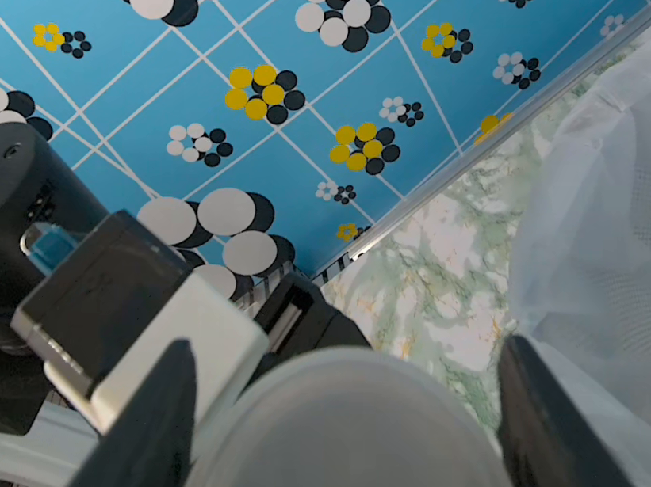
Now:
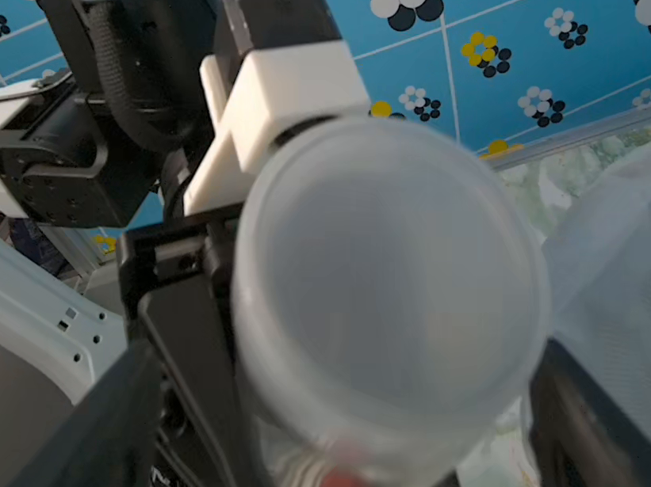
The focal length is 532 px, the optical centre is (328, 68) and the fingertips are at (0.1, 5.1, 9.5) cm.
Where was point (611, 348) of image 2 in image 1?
[628, 294]
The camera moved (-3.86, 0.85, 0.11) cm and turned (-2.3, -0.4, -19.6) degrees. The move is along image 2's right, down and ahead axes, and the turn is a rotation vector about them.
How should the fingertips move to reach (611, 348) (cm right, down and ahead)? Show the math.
In image 1: (628, 294)
Lens distortion: small
Corrected for the turn = (628, 294) rotated by (2.3, 0.4, 19.6) degrees = (539, 356)
Shift in x = 539 - 611 = -72 px
Pixels from centre = 539 - 328 = 211 px
Depth = (focal length * move right - pixels from centre * move ahead) / shift = (532 * (-3.86) - 211 * 0.11) / (-72) = (-2053.52 - 23.21) / (-72) = -2076.73 / (-72) = 28.8 cm
Right of the camera ~ 15.2 cm
Down from the camera ~ 14.2 cm
From the fingertips = (right, down, depth) - fingertips = (15.2, 14.2, 28.8) - (0.1, 5.1, 9.5) = (15.1, 9.1, 19.3) cm
Between the fingers? no
